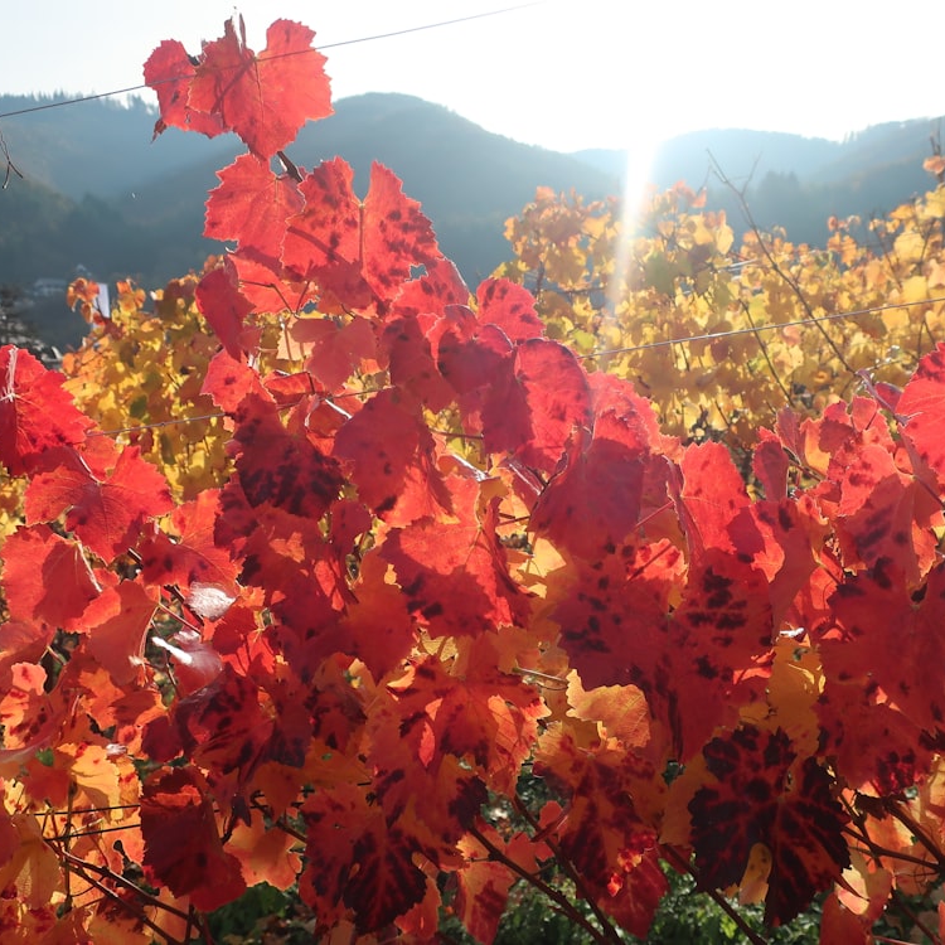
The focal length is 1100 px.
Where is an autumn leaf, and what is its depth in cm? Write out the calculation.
Location: (607, 822)
Opposite edges: (570, 726), (648, 930)
Size in pixels = sqrt((648 - 570)^2 + (930 - 726)^2) = 218 px
Actual size: about 13.7 cm
Depth = focal length * actual size / size in pixels = 1100 * 13.7 / 218 = 69.1 cm
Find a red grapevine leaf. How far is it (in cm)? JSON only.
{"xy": [915, 662], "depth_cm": 59.1}
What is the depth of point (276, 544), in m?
0.64
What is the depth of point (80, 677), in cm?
80.1
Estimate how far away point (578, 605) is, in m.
0.58
